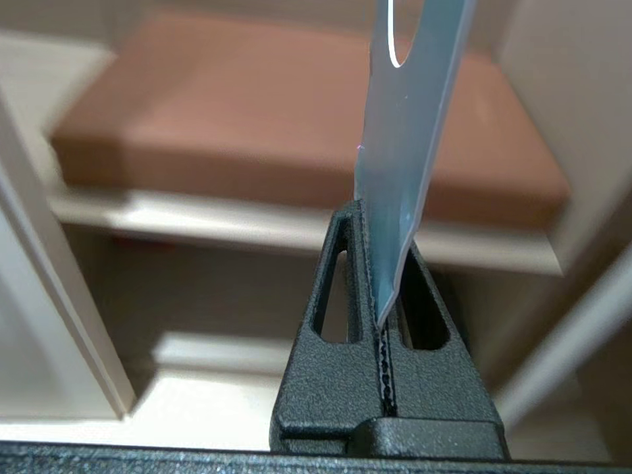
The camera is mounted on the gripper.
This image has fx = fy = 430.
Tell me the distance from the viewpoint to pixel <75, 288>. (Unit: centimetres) 53.6 cm.
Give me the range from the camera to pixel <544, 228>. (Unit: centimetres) 61.1 cm.
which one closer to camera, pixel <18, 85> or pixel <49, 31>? Pixel <18, 85>.
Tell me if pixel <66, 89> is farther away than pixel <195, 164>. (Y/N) Y.
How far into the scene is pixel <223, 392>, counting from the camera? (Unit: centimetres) 80.5 cm.
